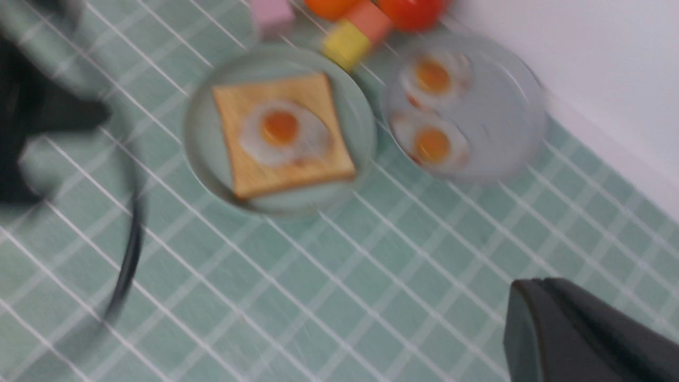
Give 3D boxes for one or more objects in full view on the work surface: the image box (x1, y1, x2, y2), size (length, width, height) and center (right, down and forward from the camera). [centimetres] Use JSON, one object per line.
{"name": "green plate", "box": [183, 45, 377, 218], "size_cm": [18.6, 17.4, 2.1], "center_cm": [-5.7, -6.1, 48.7]}
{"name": "gray plate", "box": [383, 34, 547, 183], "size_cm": [18.0, 15.9, 1.7], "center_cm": [14.4, -9.8, 53.6]}

